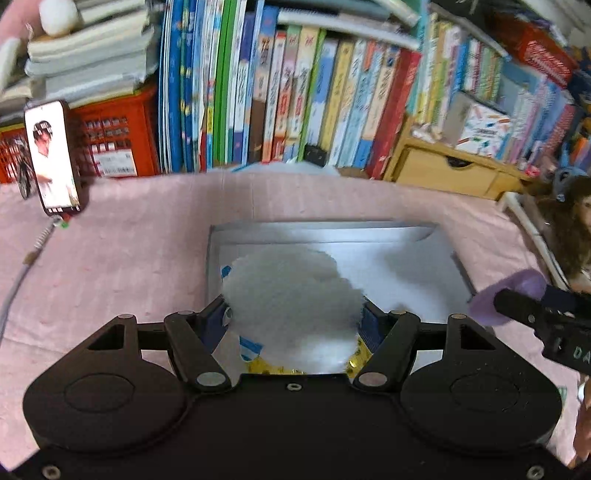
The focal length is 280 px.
Along the camera's viewing axis, the spot at column 378, row 198 is 0.42 metres out.
The vector from the spot at column 295, row 257 to the spot at column 326, row 216 has a length of 0.23 metres.
From the camera's viewpoint, the farther of the spot at column 322, row 319 and the spot at column 344, row 35 is the spot at column 344, row 35.
The depth of the spot at column 326, row 216 exceeds that of the spot at column 295, row 257 by 0.22 metres.
The distance between the lens and the spot at column 346, row 197 is 0.41 metres.
